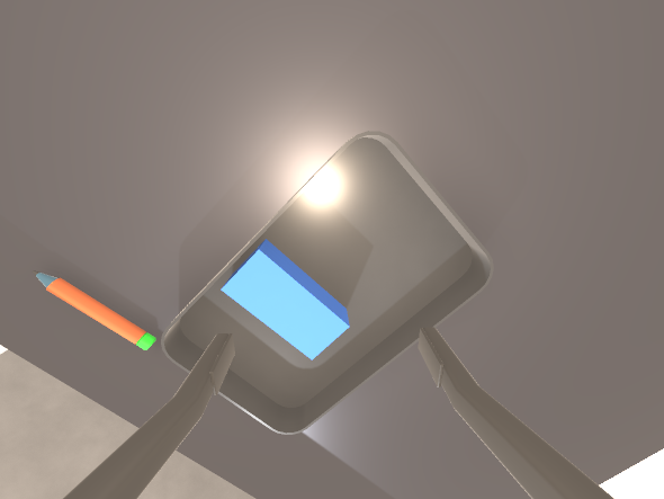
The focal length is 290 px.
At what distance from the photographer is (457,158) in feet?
0.65

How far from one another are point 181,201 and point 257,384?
0.16 meters

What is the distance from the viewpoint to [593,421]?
0.904ft

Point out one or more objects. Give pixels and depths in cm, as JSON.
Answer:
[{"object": "tray", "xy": [360, 264], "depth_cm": 21.4}, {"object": "pen", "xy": [96, 310], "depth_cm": 20.9}, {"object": "block", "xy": [287, 300], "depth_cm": 19.2}]

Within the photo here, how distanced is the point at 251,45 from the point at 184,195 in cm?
10.1

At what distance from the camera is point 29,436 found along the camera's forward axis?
16.44 inches

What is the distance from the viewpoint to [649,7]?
17.6 centimetres

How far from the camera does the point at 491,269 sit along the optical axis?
7.58 inches

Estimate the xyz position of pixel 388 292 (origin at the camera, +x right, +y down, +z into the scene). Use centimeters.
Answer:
(4.3, 3.3, 22.1)

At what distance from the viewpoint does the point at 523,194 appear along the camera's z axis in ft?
0.68

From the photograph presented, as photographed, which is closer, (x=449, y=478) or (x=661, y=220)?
(x=661, y=220)

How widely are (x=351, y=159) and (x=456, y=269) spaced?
0.11 metres

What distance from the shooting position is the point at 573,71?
0.18 meters

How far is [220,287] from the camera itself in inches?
8.45

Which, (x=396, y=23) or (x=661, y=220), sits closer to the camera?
(x=396, y=23)

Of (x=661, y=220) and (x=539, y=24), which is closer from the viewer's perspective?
(x=539, y=24)

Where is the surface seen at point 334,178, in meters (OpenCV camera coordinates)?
(0.001, -0.047, 0.195)

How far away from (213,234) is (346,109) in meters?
0.12
